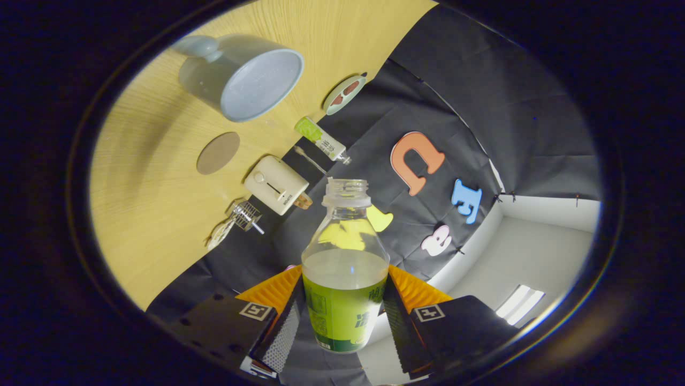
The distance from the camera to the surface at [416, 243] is 982 mm.
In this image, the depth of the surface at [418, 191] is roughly 871 mm.
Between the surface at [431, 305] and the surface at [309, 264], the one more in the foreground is the surface at [431, 305].
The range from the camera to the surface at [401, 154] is 778 mm.
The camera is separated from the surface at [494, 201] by 1088 mm.
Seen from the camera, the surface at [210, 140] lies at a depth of 198 mm.
